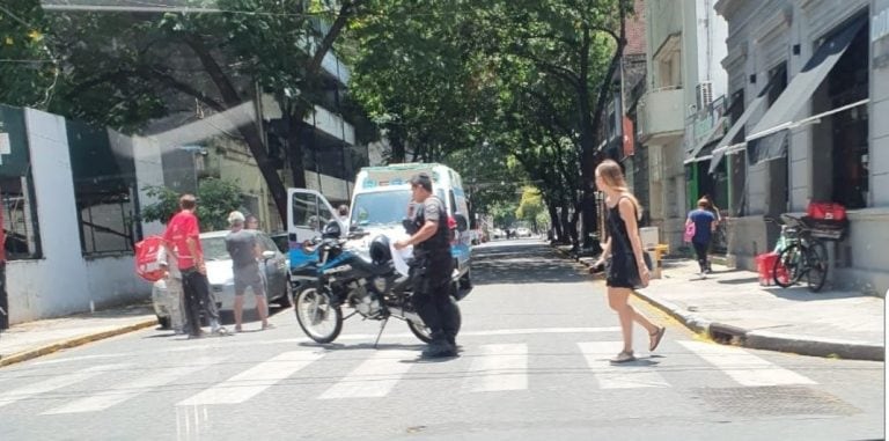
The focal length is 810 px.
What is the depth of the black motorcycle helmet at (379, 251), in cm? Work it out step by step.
Edge pixels: (380, 234), (380, 265)
True size ≈ 32.9 cm
Size in pixels = 265 − 234 = 31 px
Distance = focal length × true size ÷ size in pixels = 810 × 32.9 ÷ 31 = 859.6 cm
